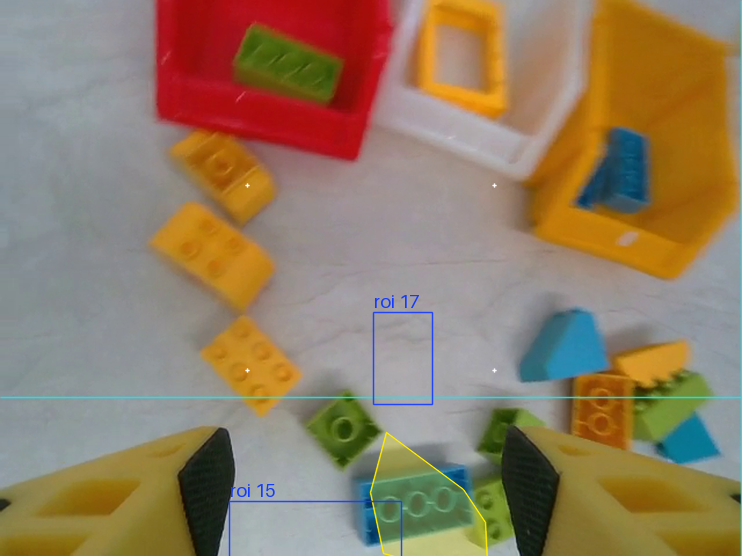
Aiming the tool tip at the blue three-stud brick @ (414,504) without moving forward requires 2.7 centimeters right and 14.9 centimeters down.
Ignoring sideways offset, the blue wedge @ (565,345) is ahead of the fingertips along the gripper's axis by 17.2 centimeters.
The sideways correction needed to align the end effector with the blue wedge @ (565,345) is 12.7 centimeters right.
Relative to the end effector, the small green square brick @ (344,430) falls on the left.
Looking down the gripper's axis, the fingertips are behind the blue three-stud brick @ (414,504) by 10.2 centimeters.
